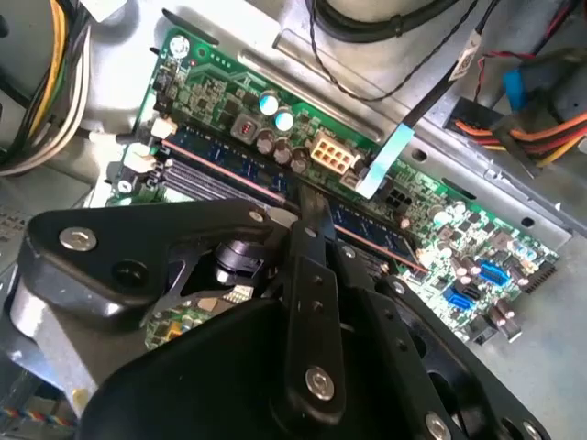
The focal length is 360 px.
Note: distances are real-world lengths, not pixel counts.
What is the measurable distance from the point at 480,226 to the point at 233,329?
0.174m

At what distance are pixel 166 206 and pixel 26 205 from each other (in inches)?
4.02

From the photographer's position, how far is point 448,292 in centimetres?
22.1

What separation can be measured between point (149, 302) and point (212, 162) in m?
0.091

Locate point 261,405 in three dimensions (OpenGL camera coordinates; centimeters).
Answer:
(-0.5, -3.2, -6.2)

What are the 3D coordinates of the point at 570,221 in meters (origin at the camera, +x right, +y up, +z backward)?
(0.097, -0.001, -0.126)

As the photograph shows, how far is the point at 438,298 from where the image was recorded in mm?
227

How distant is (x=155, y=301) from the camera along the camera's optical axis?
0.069 metres

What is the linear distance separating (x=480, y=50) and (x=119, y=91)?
16.9 cm

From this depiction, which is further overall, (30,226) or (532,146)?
(532,146)

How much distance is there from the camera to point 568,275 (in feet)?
0.689

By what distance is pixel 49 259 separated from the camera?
0.063m

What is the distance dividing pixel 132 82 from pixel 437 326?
6.32 inches

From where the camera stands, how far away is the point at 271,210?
5.13 inches

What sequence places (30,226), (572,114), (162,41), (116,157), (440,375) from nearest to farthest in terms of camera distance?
1. (30,226)
2. (440,375)
3. (572,114)
4. (162,41)
5. (116,157)

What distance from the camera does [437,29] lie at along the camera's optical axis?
0.161 metres

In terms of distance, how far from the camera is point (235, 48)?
159mm

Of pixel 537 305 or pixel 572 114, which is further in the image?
pixel 537 305

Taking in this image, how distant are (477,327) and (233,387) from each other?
0.219 metres

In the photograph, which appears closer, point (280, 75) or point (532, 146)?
point (532, 146)

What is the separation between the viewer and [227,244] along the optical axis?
105mm

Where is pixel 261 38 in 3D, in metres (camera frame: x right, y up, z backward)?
(-0.013, 0.078, -0.154)

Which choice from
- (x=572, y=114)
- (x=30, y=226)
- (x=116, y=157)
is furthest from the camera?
(x=116, y=157)
